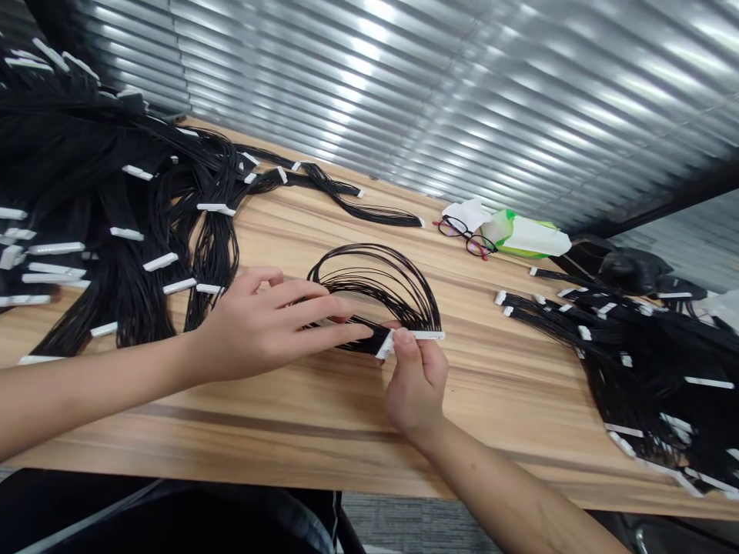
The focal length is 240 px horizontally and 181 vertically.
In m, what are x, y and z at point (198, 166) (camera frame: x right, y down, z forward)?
(-0.231, -0.198, 0.295)

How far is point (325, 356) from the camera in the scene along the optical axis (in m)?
0.257

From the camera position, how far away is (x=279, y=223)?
0.336m

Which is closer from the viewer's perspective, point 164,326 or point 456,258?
point 164,326

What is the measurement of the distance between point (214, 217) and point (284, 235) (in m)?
0.091

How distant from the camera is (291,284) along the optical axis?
149mm

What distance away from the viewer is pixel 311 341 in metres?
0.142

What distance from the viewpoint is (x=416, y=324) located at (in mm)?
205

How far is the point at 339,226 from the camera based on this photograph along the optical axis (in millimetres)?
377

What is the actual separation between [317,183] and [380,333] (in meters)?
0.363

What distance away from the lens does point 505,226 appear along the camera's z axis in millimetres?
490

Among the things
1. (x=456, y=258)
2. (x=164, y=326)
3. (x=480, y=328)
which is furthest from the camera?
(x=456, y=258)

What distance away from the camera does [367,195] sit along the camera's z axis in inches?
17.65

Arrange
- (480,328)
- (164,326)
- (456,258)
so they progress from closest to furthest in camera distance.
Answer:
(164,326)
(480,328)
(456,258)

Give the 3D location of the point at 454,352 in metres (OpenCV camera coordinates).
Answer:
(0.108, 0.131, 0.335)

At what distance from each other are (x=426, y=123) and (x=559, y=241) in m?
3.429

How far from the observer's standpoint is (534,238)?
52.0 centimetres

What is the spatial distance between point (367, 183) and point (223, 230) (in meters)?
0.313

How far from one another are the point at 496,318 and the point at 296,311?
1.146 feet

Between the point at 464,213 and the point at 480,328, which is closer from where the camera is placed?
the point at 480,328

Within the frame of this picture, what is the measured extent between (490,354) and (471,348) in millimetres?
31

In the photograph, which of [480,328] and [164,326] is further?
[480,328]

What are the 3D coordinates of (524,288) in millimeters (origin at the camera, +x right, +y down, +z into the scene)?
(274, 27, 482)
